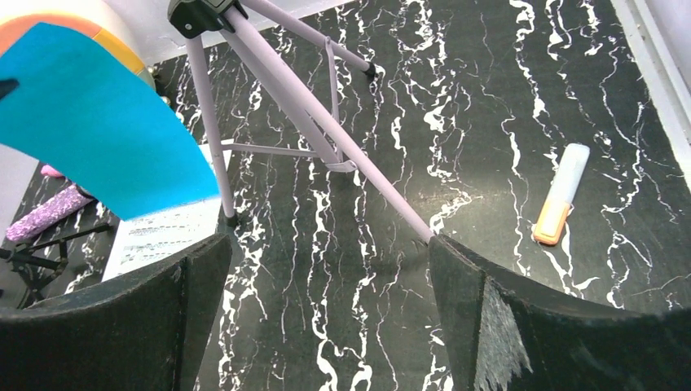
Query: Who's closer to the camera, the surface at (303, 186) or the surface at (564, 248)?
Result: the surface at (564, 248)
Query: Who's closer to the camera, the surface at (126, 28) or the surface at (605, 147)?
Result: the surface at (605, 147)
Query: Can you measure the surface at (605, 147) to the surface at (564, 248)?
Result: 0.128 m
